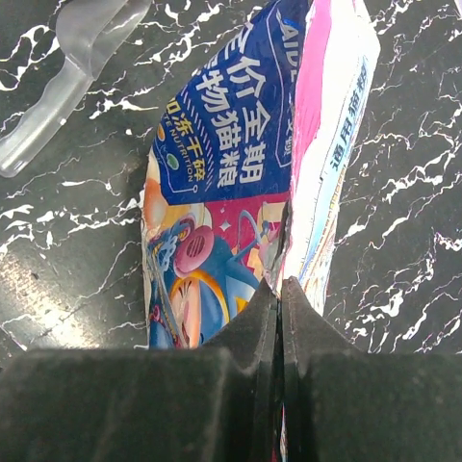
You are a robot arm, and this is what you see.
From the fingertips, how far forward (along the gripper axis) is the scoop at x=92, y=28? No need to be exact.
29cm
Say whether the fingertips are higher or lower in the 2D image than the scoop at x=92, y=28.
lower
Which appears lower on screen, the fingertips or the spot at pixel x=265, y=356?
the spot at pixel x=265, y=356
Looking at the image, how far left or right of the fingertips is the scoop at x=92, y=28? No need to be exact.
left 18cm
